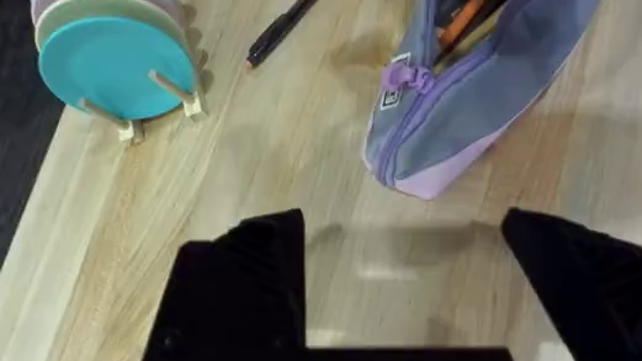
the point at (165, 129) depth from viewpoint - 41.4 centimeters
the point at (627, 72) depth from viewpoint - 33.6 centimeters
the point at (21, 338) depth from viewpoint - 39.9 centimeters
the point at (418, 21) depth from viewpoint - 29.0 centimeters
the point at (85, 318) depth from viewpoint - 38.9 centimeters
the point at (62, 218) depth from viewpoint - 41.8 centimeters
